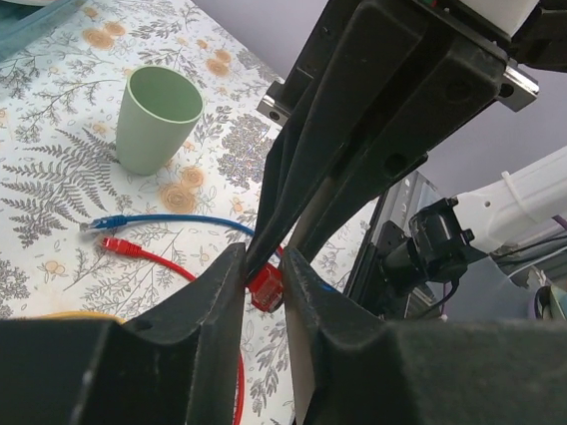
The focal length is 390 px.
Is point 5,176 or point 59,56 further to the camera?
point 59,56

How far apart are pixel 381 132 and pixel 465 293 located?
60.3 centimetres

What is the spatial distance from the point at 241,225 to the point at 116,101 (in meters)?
0.22

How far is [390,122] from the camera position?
13.9cm

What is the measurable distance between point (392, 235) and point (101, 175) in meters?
0.42

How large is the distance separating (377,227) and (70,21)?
525 millimetres

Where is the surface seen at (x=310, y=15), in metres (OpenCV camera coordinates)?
(0.048, -0.344, 0.677)

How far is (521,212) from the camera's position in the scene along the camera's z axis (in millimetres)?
422

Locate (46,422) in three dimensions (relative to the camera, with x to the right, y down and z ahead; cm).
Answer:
(-1.8, 1.6, 2.8)

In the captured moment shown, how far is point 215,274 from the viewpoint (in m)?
0.11

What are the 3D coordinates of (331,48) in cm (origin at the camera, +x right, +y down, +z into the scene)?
(1.8, -6.2, 14.8)

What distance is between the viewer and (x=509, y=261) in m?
0.78

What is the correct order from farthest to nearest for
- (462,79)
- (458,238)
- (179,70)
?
(179,70) > (458,238) > (462,79)

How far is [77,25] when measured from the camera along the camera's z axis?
0.51 meters

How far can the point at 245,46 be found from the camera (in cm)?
74.6

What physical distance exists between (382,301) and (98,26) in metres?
0.55

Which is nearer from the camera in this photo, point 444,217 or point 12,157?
point 12,157

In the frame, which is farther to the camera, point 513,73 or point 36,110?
point 36,110

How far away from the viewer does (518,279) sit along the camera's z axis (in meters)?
0.78

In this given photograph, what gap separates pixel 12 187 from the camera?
353mm

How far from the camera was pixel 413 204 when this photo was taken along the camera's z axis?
71.8cm

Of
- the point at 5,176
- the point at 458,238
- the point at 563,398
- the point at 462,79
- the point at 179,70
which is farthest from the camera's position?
the point at 179,70

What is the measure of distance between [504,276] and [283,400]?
55.9 cm
